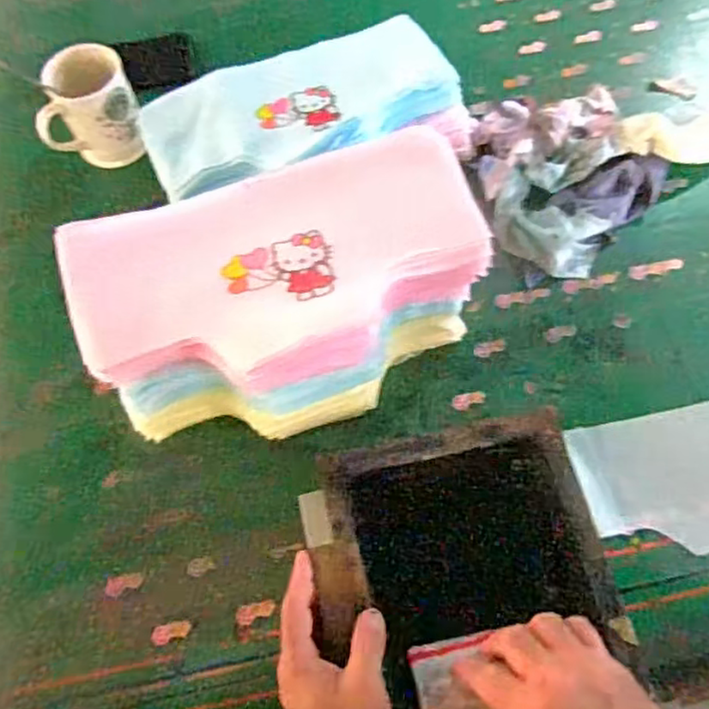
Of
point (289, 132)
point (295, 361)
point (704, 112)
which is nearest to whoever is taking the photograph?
point (295, 361)

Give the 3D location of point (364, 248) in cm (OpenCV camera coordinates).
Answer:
(0.8, -8.3, 52.3)

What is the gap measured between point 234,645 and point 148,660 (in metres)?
0.078

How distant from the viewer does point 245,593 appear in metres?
0.623

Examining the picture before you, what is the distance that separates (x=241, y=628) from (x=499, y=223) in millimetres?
499

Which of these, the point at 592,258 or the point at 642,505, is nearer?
the point at 642,505

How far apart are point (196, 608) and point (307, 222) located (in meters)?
0.368

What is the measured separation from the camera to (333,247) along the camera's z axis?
1.743 feet

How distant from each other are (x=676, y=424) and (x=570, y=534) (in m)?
0.165

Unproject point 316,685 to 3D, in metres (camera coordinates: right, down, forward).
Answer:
(-0.028, 0.239, 0.482)

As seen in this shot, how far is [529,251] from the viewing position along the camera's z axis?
737 mm

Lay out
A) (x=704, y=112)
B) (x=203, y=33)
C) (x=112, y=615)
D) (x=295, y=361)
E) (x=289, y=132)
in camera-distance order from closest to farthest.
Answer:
(x=295, y=361) → (x=112, y=615) → (x=289, y=132) → (x=704, y=112) → (x=203, y=33)

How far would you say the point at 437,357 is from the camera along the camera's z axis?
0.696 meters

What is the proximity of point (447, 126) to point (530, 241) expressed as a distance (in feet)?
0.514

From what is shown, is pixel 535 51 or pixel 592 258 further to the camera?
pixel 535 51

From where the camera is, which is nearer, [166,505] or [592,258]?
[166,505]

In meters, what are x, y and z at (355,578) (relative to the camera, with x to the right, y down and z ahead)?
(0.001, 0.187, 0.557)

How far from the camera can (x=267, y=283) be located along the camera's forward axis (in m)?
0.521

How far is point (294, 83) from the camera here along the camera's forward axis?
2.381ft

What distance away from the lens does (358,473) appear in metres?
0.606

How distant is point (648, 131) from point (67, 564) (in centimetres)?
77.6

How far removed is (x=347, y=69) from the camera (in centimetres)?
72.6

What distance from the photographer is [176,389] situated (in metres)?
0.580
